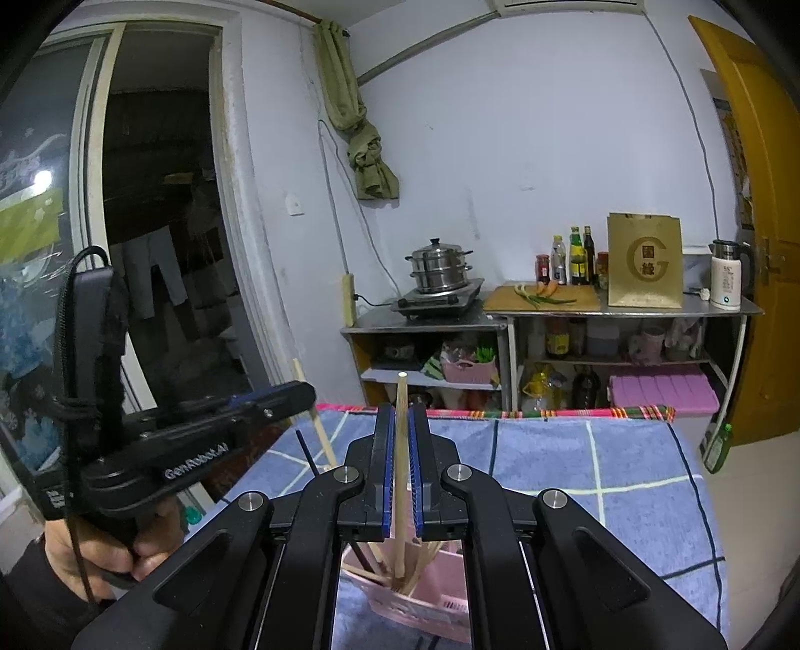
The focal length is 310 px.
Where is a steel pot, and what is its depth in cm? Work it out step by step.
Pixel: (440, 267)
Opposite edges: (411, 275), (464, 257)
Size in pixels = sqrt((464 - 411)^2 + (275 - 257)^2) = 56 px
Physical size: about 24.8 cm
Distance from the camera = focal length * physical size / size in pixels = 310 * 24.8 / 56 = 137.3 cm
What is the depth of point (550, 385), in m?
1.354
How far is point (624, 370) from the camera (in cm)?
113.6
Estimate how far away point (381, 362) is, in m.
1.518
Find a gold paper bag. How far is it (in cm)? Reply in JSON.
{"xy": [645, 249], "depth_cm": 72.1}
